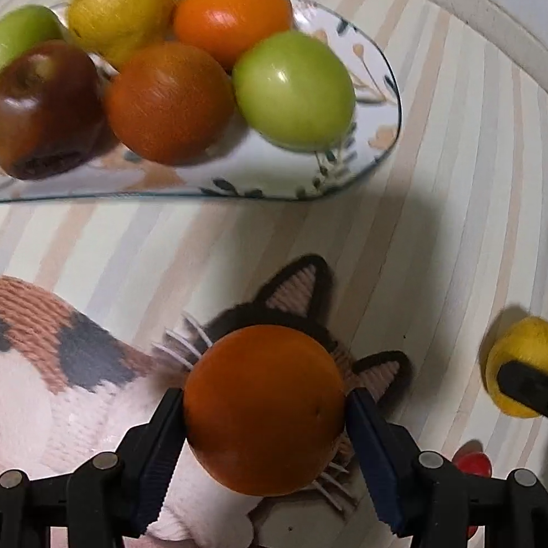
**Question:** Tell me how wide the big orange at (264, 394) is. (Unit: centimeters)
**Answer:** Best guess: 5.3cm.

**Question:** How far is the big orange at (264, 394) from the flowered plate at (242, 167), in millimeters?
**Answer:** They're about 109mm apart.

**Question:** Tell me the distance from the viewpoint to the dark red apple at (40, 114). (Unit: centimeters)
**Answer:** Its depth is about 10.0cm.

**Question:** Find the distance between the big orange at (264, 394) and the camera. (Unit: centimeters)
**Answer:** I'd estimate 10.0cm.

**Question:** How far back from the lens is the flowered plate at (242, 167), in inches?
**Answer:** 6.1in from the camera.

